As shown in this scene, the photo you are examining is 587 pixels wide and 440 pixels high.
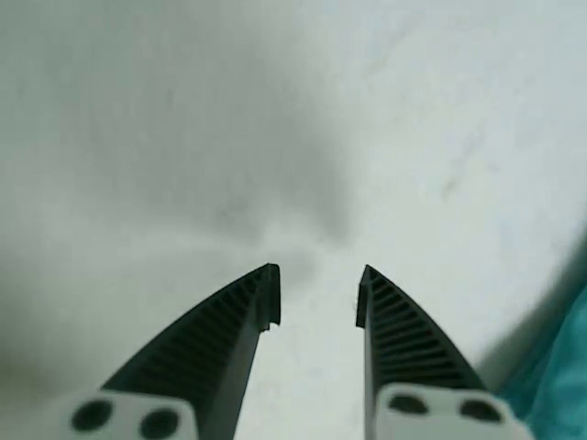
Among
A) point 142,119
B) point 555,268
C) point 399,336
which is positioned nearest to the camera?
point 399,336

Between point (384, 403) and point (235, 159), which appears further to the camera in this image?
point (235, 159)

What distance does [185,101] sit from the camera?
0.12 metres

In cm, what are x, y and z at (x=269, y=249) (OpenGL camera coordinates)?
(-1.1, -0.9, -13.3)

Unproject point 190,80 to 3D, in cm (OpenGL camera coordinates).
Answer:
(-3.2, 4.0, -11.8)

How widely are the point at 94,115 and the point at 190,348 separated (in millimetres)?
72

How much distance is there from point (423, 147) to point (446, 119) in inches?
0.43

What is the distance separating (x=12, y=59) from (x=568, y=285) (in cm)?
19.0

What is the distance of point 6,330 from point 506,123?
0.560ft

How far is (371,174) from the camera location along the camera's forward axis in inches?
5.16

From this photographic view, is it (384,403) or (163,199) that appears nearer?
(384,403)

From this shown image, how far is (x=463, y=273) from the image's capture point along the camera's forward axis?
0.14 m

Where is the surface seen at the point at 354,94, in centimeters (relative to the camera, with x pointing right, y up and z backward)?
(1.5, 3.8, -12.5)

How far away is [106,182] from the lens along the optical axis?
12.2 centimetres

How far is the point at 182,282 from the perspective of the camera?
0.433 feet

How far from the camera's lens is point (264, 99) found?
4.80 inches

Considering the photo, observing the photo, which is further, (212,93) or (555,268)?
(555,268)

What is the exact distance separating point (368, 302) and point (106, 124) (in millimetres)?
89

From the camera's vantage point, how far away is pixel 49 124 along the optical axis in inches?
4.60

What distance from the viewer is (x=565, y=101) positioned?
0.13 metres

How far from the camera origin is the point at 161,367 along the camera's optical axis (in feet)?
0.29

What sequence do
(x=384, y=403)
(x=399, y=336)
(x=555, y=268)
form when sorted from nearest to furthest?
1. (x=384, y=403)
2. (x=399, y=336)
3. (x=555, y=268)

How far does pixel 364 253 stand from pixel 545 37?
0.284 ft
